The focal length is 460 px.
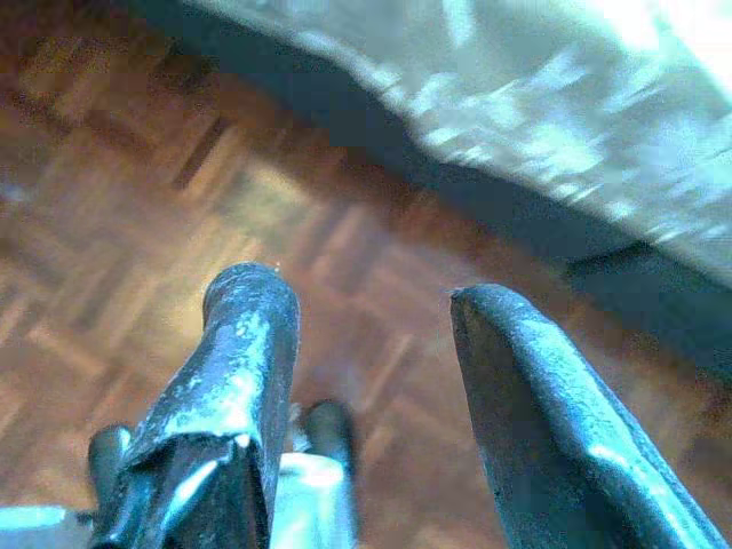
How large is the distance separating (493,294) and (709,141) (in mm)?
323

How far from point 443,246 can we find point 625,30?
39.2 cm

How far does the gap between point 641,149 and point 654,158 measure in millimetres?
13

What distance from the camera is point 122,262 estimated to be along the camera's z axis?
26.14 inches

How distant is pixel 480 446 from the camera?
0.286 ft

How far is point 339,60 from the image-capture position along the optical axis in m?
0.43

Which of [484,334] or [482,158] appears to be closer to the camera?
[484,334]

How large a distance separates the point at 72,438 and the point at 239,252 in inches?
14.02

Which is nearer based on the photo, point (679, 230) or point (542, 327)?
point (542, 327)

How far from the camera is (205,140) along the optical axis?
2.201ft

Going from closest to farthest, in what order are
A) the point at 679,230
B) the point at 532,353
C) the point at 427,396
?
the point at 532,353 < the point at 679,230 < the point at 427,396

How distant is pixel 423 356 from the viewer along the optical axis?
646 millimetres

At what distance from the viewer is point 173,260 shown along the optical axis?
2.168ft

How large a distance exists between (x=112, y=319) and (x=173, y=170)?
0.23m

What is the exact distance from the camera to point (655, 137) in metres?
0.33

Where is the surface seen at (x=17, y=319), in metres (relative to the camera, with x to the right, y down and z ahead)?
(-0.514, 0.075, 0.676)

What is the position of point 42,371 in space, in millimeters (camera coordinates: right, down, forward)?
(-469, 149, 664)

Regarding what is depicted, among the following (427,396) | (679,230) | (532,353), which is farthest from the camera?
(427,396)

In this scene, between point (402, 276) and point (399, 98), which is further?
point (402, 276)

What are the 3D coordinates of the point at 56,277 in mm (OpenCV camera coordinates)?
(-453, 12, 671)

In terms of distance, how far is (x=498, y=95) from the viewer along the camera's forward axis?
358 millimetres

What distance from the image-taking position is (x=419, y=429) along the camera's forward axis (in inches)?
25.36

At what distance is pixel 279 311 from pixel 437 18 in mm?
327
